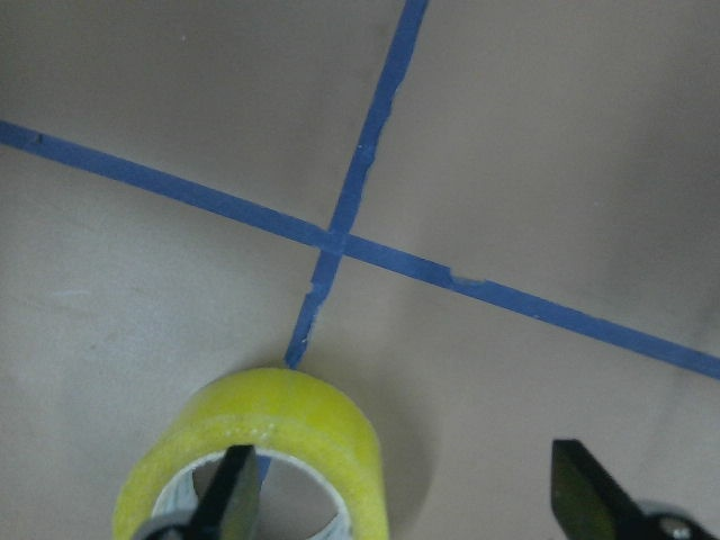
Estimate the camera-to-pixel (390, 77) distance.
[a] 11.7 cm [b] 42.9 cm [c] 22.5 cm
[c] 22.5 cm
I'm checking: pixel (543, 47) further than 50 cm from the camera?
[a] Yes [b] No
[b] No
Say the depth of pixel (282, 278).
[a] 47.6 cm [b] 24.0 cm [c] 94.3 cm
[b] 24.0 cm
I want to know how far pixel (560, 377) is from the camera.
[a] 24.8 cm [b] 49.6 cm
[a] 24.8 cm
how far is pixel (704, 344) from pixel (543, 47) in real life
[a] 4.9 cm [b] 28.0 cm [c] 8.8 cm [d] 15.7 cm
[d] 15.7 cm
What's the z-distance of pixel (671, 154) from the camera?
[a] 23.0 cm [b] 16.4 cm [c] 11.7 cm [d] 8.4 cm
[a] 23.0 cm
